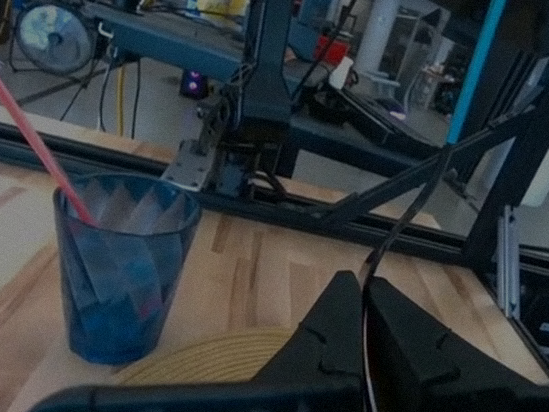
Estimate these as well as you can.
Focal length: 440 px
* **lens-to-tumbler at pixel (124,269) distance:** 27.4 centimeters.
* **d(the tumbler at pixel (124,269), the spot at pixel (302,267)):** 25.2 centimeters.
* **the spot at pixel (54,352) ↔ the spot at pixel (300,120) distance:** 65.6 centimeters.
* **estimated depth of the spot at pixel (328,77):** 101.1 centimeters.
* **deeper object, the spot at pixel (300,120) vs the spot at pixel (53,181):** The spot at pixel (300,120).
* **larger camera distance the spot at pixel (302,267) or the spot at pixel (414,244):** The spot at pixel (414,244).
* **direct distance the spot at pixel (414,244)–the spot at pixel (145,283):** 40.3 centimeters.
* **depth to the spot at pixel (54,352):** 31.4 centimeters.
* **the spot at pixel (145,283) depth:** 28.6 centimeters.
